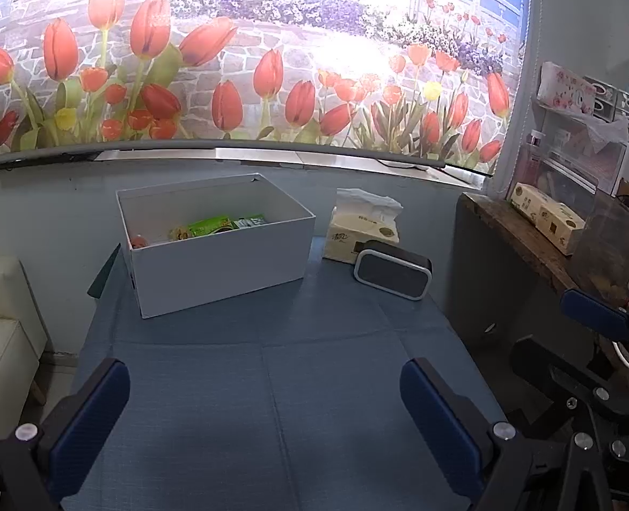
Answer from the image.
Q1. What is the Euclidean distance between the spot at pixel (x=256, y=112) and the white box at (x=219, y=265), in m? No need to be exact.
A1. I'd say 0.33 meters.

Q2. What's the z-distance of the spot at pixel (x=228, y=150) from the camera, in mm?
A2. It's roughly 705 millimeters from the lens.

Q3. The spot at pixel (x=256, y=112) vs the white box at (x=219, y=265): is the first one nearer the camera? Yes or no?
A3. No

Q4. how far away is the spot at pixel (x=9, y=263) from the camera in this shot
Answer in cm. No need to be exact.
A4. I'd estimate 59 centimeters.

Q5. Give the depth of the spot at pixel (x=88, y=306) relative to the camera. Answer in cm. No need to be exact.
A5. It's 77 centimeters away.

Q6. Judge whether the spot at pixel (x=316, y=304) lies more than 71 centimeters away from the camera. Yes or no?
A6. No

